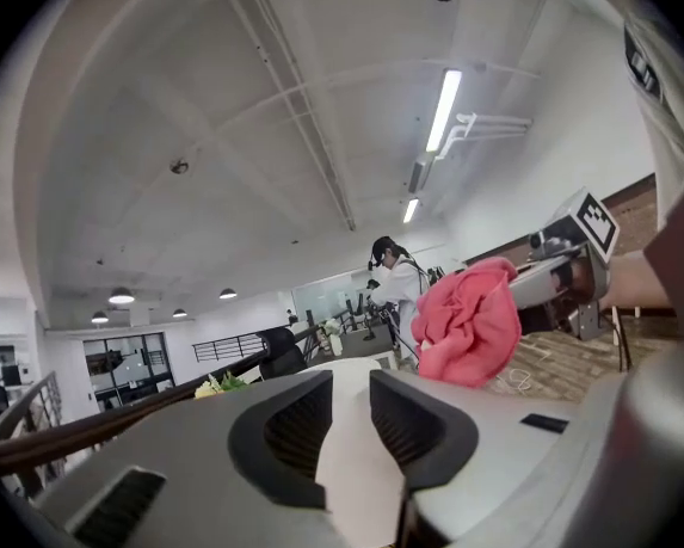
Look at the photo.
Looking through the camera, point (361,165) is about 2.88 m away.
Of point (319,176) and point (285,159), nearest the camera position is point (285,159).
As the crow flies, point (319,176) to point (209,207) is 2.12 m.
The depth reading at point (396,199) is 4.27 m.
